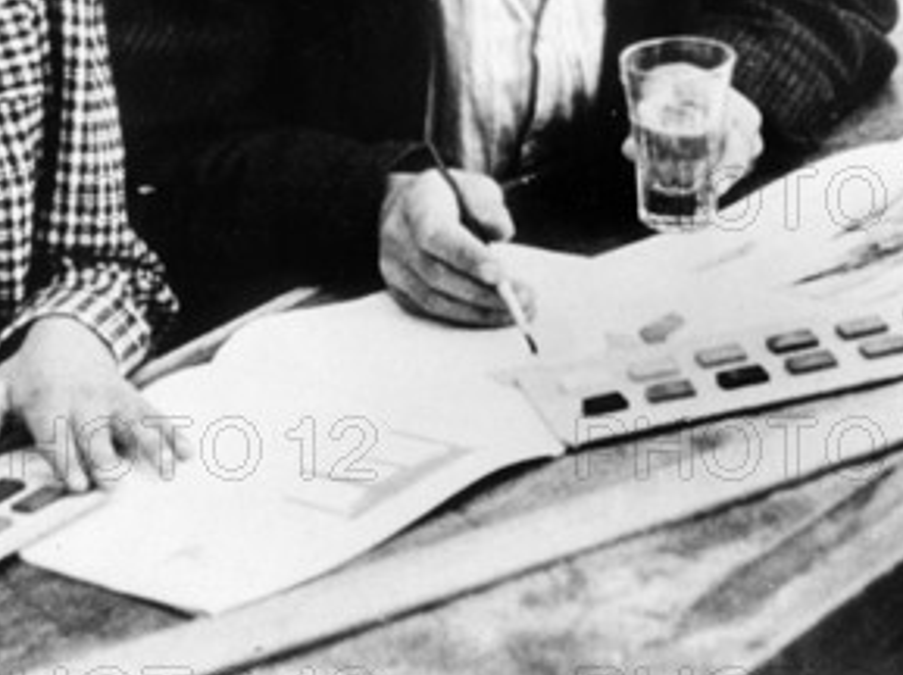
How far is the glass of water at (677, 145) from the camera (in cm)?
105.5
